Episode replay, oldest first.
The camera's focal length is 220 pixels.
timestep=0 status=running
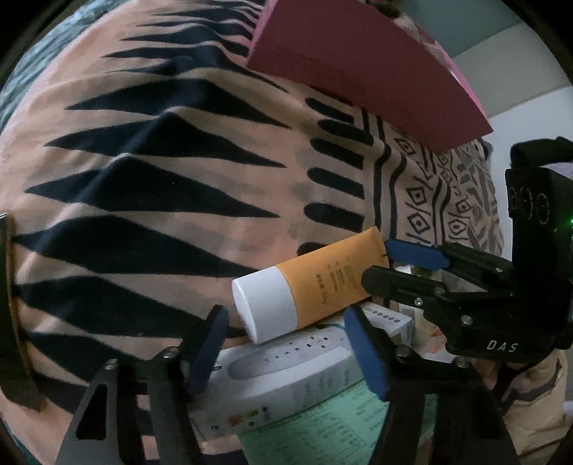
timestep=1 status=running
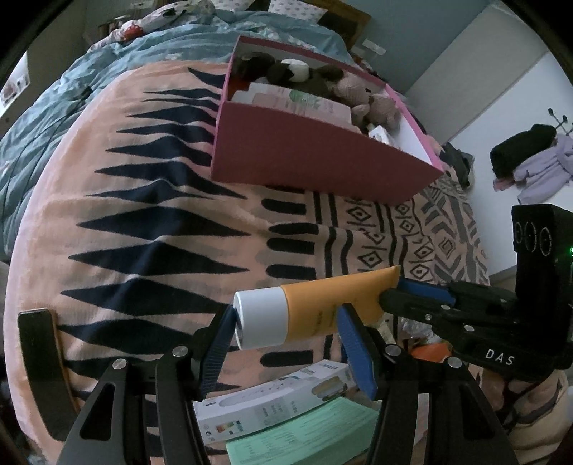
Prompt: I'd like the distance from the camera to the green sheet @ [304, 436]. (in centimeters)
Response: 11.1 cm

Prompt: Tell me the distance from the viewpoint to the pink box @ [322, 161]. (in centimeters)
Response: 21.8 cm

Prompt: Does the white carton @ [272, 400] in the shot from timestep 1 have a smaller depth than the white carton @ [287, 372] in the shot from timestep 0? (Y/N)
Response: N

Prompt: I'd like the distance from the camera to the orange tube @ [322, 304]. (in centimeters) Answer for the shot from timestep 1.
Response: 12.3 cm

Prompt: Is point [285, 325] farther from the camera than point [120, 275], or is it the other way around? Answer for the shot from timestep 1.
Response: point [120, 275]

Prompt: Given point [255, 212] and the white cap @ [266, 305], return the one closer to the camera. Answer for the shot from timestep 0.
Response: the white cap @ [266, 305]

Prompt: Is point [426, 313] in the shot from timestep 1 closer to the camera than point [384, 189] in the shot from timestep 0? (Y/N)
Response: Y

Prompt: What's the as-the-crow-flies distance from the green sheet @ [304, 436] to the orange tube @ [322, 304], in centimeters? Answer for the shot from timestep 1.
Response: 9.7 cm

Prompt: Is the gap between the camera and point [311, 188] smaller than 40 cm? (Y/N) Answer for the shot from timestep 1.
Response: Y

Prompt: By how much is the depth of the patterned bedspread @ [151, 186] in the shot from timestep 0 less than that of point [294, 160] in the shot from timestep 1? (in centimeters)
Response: 10.5 cm

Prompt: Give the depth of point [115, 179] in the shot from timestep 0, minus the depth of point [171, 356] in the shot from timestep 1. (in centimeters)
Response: 2.7 cm

